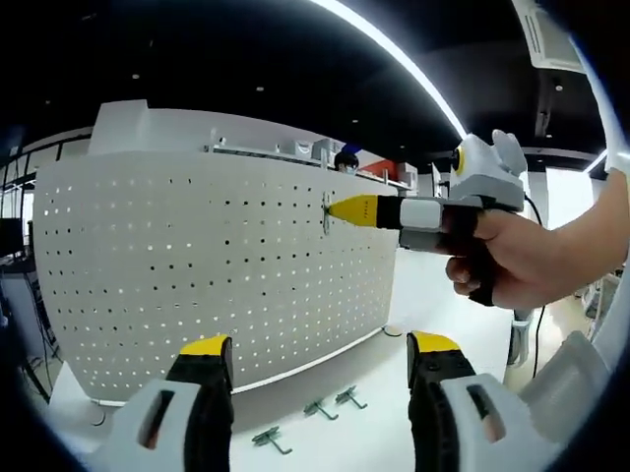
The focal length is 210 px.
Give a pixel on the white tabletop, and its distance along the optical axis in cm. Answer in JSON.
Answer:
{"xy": [364, 374], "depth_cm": 33.5}

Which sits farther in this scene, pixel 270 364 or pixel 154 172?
pixel 270 364

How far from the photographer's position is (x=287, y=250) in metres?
0.31

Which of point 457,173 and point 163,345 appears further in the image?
point 163,345

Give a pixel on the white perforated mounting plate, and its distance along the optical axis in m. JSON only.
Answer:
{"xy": [197, 265], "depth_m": 0.229}

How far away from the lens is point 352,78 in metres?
1.99

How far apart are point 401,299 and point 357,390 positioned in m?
0.49

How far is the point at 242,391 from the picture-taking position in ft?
0.89

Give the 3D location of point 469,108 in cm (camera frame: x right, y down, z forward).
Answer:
(247.2, -215.6, 219.7)

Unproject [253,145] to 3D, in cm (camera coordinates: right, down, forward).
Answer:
(-89.0, -132.3, 257.8)

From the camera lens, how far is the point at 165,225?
0.20 m

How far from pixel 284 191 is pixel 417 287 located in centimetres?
78.8

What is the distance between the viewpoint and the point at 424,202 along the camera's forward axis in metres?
0.14

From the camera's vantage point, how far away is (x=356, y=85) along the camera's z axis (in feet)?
7.00

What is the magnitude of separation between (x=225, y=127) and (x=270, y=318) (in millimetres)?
2840

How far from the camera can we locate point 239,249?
264 mm

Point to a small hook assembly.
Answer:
[326, 213]

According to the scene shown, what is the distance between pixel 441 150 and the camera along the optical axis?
12.905 feet

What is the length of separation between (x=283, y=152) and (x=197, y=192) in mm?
2934

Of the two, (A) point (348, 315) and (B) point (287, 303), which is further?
(A) point (348, 315)
